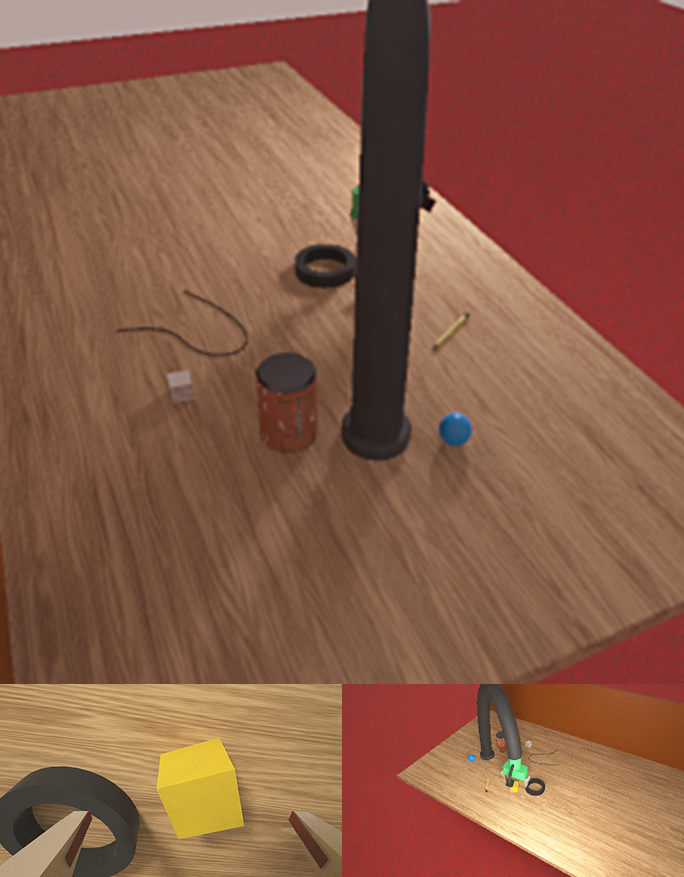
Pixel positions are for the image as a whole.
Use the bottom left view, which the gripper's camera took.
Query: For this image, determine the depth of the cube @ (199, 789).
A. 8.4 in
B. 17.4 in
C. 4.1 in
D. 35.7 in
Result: C.
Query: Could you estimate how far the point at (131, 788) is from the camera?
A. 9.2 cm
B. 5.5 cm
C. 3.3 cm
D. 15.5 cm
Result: D.
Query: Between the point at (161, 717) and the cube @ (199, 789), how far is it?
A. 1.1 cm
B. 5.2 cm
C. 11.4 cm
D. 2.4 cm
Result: B.
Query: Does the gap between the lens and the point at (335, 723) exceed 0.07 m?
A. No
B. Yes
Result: B.
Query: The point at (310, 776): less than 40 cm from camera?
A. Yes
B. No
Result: A.
